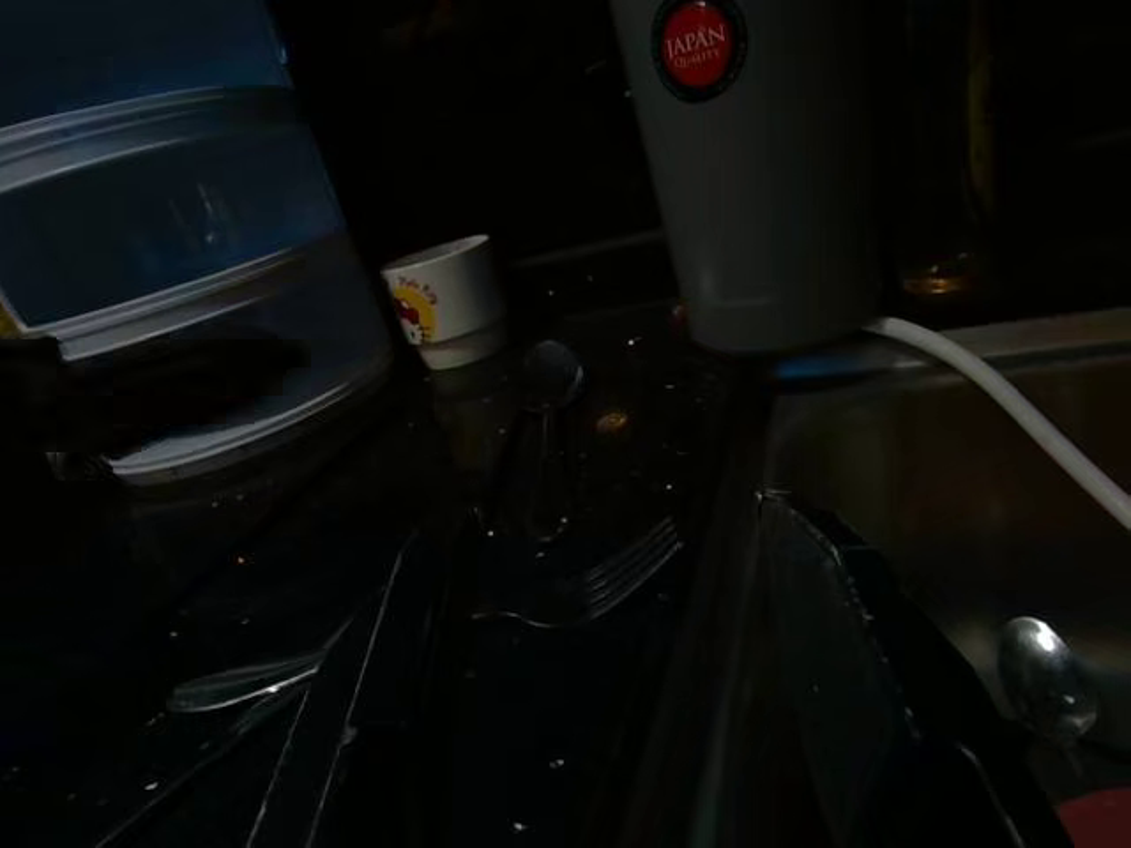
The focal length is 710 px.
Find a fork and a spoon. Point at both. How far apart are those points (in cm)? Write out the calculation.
Fork: pixel (575, 599), depth ≈ 23.7 cm
Spoon: pixel (1050, 696), depth ≈ 35.7 cm
Offset in the image plane ≈ 25.8 cm
Depth offset = 35.7 - 23.7 = 12.0 cm
Distance = √(offset in the image plane² + depth offset²) = √(25.8² + 12.0²) = 28.5 cm
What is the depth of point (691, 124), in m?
0.348
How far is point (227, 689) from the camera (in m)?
0.241
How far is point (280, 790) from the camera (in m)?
0.062
